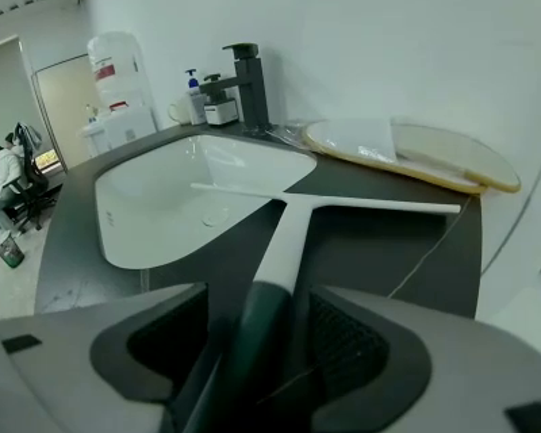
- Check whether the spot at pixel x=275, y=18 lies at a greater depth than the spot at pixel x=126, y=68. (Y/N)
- N.
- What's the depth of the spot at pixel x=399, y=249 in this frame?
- 15.1 centimetres.
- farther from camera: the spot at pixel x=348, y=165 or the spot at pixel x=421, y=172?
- The spot at pixel x=348, y=165.
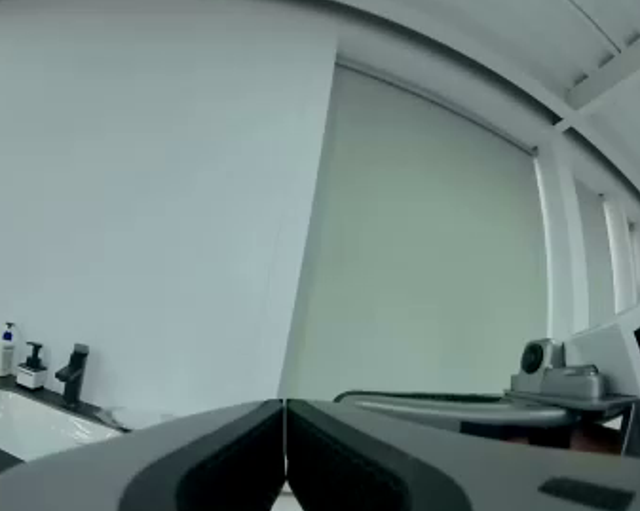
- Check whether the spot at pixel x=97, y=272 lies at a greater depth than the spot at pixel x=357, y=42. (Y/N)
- N.
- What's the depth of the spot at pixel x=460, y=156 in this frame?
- 167.3 centimetres.
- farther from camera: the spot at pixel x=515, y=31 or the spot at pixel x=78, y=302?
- The spot at pixel x=515, y=31.
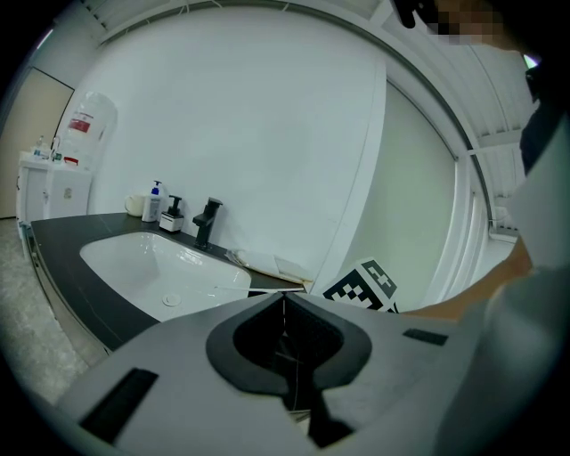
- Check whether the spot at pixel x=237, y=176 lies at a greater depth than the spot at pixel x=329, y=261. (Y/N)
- N.
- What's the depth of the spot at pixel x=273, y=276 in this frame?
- 45.6 centimetres.
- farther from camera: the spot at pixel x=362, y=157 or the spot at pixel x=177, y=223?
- The spot at pixel x=362, y=157.
